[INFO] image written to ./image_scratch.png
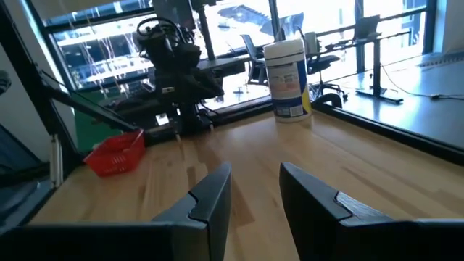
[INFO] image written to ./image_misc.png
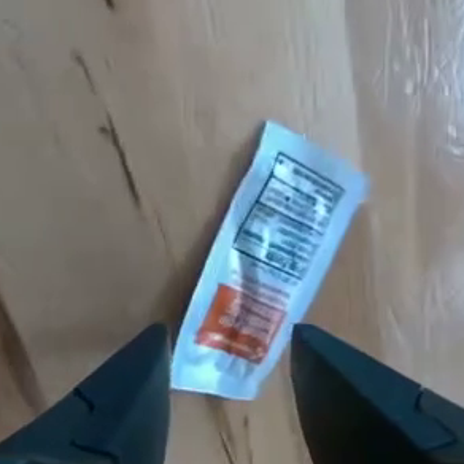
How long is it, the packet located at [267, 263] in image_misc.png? 0.065 meters.
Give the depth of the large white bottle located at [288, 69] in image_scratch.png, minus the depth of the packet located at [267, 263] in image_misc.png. 0.479 meters.
